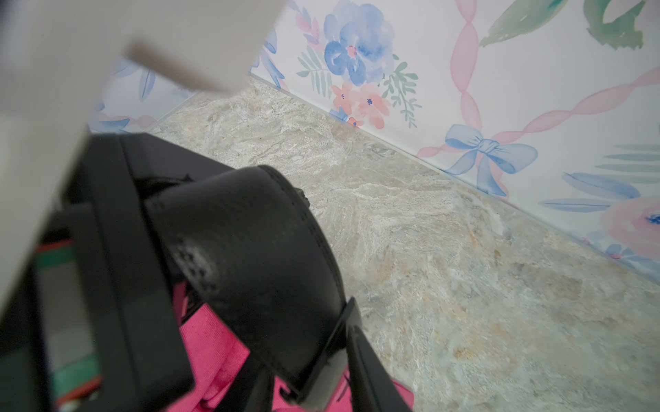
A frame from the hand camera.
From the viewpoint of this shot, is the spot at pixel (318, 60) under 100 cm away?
yes
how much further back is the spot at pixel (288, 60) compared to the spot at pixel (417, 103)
10.8 cm
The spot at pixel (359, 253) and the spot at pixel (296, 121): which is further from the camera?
the spot at pixel (296, 121)
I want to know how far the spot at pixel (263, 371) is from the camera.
6.5 cm
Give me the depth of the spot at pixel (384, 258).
40.6 cm
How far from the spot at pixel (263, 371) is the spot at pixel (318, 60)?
56.9 cm
